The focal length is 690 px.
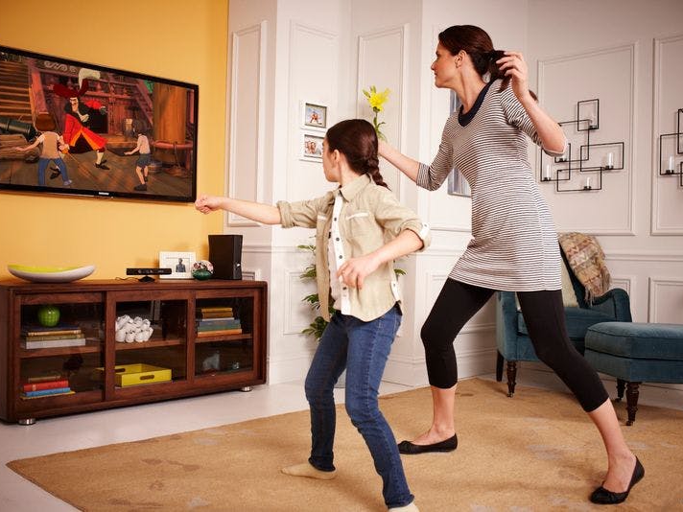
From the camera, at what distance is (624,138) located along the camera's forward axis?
4656 millimetres

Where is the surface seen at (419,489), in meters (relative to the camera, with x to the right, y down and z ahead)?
(0.26, 0.77, 2.28)

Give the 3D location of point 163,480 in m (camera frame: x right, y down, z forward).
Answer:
(-0.59, 0.75, 2.32)

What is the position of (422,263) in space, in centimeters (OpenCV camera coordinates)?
(50, 4, 430)

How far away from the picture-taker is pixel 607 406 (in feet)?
7.25

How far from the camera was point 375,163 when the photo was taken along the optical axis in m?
2.11

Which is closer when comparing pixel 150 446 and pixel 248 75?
pixel 150 446

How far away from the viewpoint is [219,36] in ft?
14.9

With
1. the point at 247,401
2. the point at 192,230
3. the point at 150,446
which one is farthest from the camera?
the point at 192,230

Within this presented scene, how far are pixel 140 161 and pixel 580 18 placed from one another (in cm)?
318

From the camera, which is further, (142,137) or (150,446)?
(142,137)

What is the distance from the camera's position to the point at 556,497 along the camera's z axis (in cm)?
224

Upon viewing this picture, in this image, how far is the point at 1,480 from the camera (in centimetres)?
232

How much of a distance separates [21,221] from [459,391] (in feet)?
8.51

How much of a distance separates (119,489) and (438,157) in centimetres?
160

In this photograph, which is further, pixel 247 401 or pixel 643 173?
pixel 643 173

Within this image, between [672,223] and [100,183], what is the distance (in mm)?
3493

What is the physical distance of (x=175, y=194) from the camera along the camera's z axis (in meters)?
4.21

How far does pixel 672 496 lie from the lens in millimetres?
2274

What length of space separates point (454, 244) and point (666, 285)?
136 centimetres

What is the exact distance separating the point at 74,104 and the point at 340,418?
219cm

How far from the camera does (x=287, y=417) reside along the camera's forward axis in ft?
10.8

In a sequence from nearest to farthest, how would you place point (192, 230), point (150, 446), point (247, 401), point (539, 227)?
point (539, 227) < point (150, 446) < point (247, 401) < point (192, 230)
